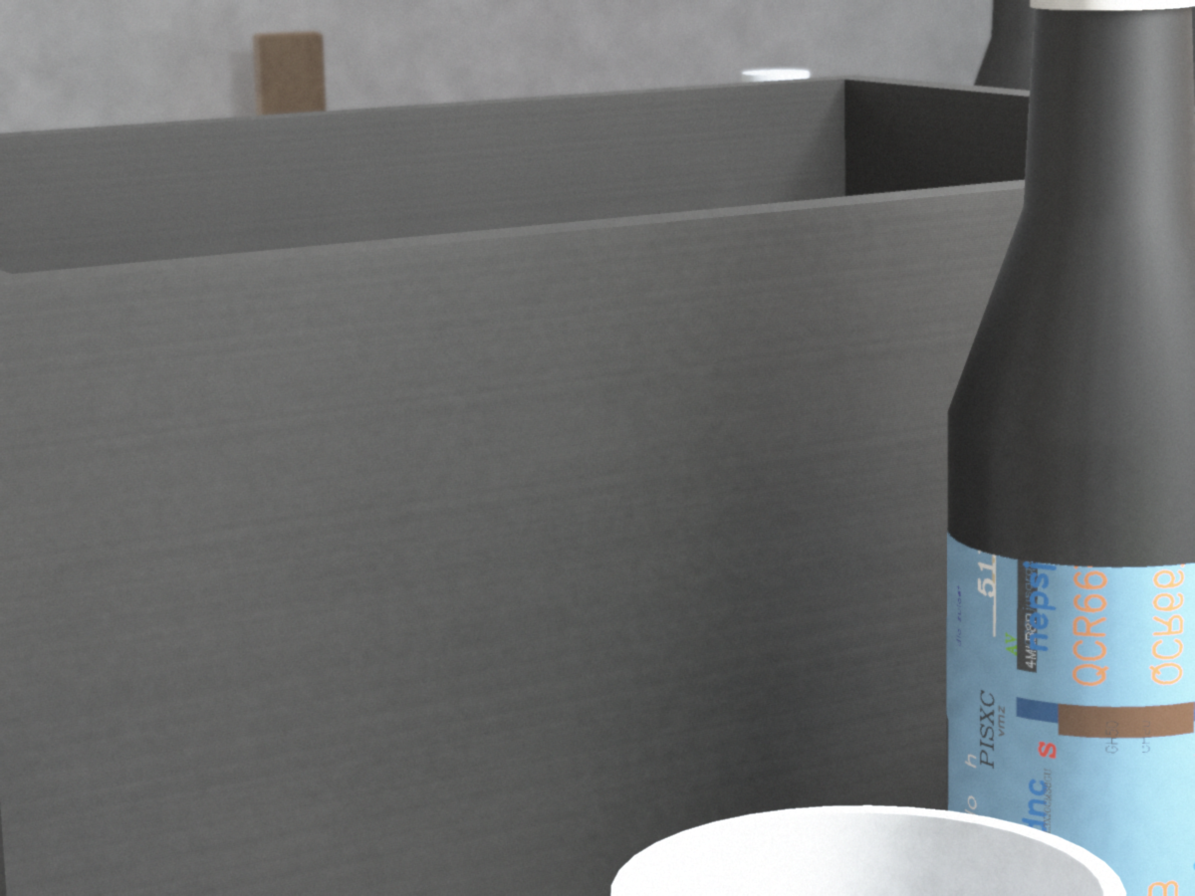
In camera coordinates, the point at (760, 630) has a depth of 609mm.
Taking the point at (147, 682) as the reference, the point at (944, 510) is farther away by 88mm.
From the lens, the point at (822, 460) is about 610mm away.
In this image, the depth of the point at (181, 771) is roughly 547mm.
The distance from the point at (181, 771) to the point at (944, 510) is 182mm.
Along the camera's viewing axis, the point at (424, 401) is 560mm out.
